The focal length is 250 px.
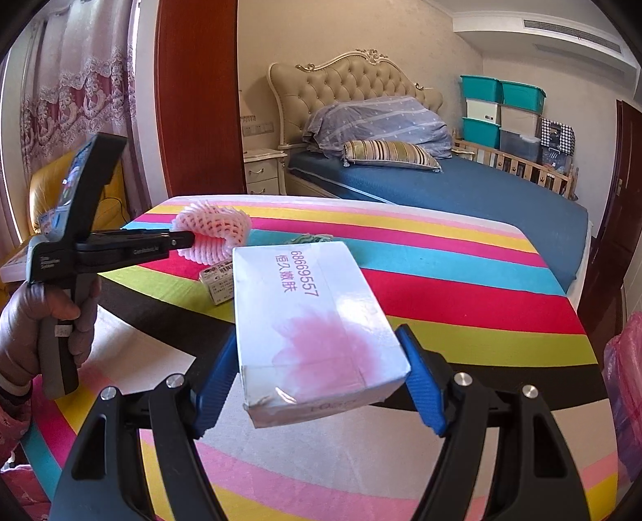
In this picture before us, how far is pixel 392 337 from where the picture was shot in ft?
0.34

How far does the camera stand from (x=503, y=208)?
851 millimetres

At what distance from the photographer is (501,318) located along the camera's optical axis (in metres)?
0.20

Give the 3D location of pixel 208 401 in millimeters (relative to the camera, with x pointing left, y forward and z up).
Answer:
(38, 70, -47)

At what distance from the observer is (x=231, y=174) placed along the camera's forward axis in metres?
0.77

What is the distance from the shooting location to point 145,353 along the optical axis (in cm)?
17.8

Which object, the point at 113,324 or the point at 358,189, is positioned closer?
the point at 113,324

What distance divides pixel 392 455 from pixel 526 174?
3.36 meters

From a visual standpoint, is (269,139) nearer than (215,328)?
No

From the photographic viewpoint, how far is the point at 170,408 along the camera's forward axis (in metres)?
0.06

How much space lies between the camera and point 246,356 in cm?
8.7

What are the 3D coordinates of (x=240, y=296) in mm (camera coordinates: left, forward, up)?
(36, 108, -16)

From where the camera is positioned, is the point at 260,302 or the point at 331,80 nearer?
the point at 260,302

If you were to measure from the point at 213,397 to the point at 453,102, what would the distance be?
3.79m

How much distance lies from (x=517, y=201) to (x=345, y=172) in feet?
3.07

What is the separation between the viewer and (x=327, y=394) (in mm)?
80

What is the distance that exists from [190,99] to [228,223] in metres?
0.64

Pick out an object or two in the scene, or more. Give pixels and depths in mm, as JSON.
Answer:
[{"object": "white tissue box", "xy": [312, 320], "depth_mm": 103}]
